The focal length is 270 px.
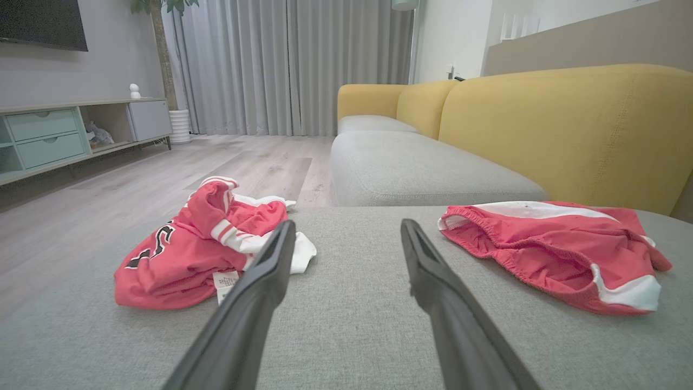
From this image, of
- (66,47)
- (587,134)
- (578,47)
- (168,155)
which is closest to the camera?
(587,134)

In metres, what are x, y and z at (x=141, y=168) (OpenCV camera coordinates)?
(-1.640, -0.308, 2.063)

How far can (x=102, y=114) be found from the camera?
6.837ft

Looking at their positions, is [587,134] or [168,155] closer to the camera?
[587,134]

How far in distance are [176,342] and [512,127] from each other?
116.1 cm

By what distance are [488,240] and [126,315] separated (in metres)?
0.403

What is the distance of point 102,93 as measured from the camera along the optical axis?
7.236ft

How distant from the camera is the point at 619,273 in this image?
10.54 inches

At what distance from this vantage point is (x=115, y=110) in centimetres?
208.4

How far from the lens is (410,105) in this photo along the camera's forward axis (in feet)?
7.521

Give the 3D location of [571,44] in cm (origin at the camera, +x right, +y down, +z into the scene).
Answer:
(94.5, -68.4, 105.7)

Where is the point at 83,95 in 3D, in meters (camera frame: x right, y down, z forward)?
(-2.136, -0.908, 2.033)

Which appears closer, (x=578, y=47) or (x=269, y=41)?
(x=578, y=47)

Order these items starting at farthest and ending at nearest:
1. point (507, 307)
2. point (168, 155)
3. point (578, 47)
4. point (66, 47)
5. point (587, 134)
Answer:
point (168, 155)
point (66, 47)
point (578, 47)
point (587, 134)
point (507, 307)

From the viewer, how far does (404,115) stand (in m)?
2.457

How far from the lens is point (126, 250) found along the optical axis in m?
0.330

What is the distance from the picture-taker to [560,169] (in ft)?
2.511

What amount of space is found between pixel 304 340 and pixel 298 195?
1391 millimetres

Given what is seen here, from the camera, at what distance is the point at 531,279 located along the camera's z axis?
11.18 inches

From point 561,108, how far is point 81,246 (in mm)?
1790

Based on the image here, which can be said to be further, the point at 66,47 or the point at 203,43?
the point at 203,43

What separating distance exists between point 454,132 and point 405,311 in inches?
56.61

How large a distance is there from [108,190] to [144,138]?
904 mm
